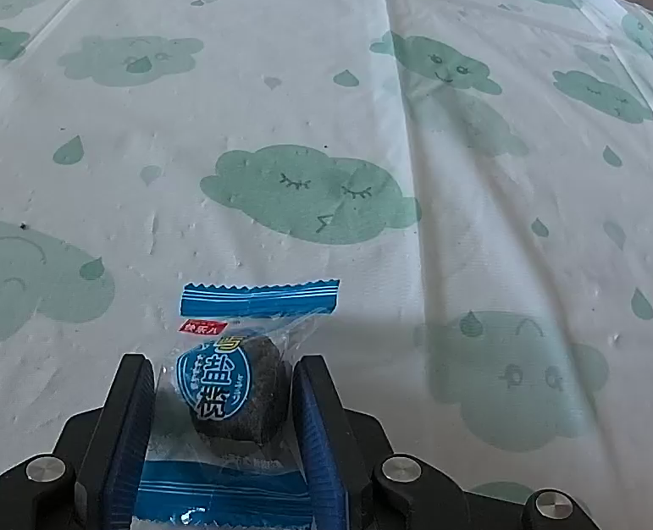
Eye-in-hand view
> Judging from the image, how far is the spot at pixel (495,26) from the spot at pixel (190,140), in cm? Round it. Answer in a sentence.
The distance of the spot at pixel (495,26) from the spot at pixel (190,140) is about 21 cm.
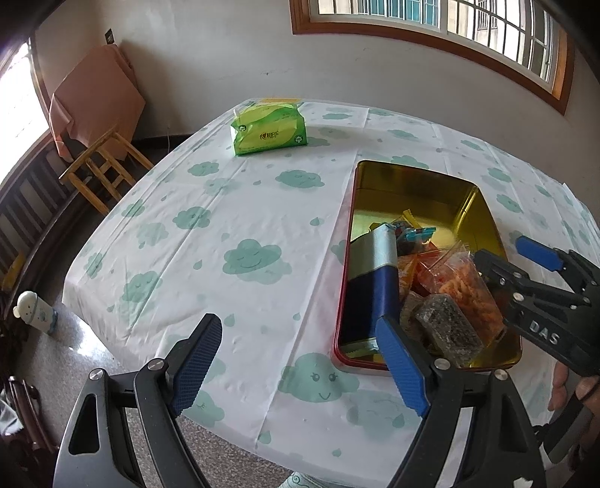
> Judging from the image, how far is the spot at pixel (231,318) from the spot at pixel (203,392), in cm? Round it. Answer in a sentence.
The distance of the spot at pixel (231,318) from the spot at pixel (203,392) is about 8 cm.
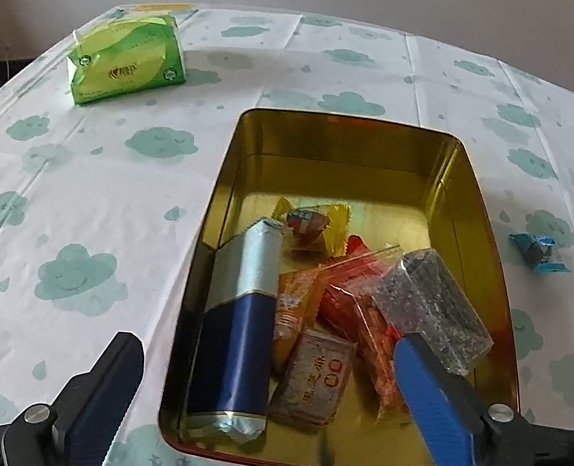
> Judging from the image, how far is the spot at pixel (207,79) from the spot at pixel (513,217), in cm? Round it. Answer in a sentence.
The distance of the spot at pixel (207,79) from the spot at pixel (513,217) is about 35 cm.
